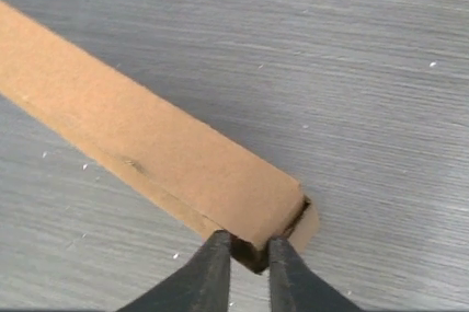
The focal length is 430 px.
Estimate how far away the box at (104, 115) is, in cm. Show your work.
True span ≈ 3.4 cm
Edge pixels: (81, 150), (129, 79)
Span in pixels = √((129 − 81)² + (150 − 79)²) = 86 px
Depth = focal length × true span / span in pixels = 430 × 3.4 / 86 = 17.0 cm
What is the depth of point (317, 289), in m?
0.096
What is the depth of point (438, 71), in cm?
27.6
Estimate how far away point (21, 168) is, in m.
0.317
